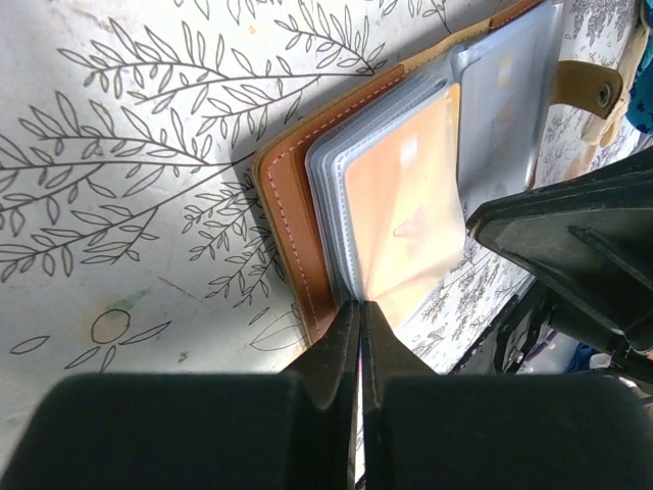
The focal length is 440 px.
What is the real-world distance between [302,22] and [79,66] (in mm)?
51

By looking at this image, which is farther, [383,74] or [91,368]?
[383,74]

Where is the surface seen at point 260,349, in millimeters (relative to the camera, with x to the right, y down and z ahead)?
(-20, 33, 139)

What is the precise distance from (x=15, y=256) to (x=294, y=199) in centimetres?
5.9

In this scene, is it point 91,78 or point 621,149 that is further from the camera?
point 621,149

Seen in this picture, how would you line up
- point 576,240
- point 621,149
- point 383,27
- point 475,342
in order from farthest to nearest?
point 621,149 → point 475,342 → point 576,240 → point 383,27

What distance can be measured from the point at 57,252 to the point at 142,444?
68 millimetres

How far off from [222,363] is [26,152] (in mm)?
74

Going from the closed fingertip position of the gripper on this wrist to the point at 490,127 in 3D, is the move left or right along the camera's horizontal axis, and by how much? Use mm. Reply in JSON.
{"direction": "right", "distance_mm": 51}

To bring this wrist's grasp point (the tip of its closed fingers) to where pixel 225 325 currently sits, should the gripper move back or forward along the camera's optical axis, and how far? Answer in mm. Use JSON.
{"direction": "back", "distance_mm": 24}

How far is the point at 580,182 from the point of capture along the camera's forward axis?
158 millimetres

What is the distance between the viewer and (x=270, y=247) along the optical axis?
12.6 cm

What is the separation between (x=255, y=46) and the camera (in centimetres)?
10.0

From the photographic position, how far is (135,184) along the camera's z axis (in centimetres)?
9.3

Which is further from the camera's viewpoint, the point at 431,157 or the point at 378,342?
the point at 431,157

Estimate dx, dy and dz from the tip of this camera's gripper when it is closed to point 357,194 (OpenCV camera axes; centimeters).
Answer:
(-0.4, -3.4, -3.0)

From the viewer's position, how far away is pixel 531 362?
17.21 inches

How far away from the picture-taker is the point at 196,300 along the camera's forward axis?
0.375 ft

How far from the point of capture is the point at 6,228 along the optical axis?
0.08 meters

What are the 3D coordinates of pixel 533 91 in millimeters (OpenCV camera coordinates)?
(88, -66, 179)

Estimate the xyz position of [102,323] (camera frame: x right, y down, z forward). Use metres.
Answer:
(-0.048, 0.017, 0.099)

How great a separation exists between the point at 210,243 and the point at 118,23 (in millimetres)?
50

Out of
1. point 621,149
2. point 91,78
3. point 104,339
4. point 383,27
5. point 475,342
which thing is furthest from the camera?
point 621,149

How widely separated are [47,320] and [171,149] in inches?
1.63

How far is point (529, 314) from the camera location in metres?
0.34

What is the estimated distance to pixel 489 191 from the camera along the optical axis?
0.19m

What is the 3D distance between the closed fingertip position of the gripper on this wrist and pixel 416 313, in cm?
7.1
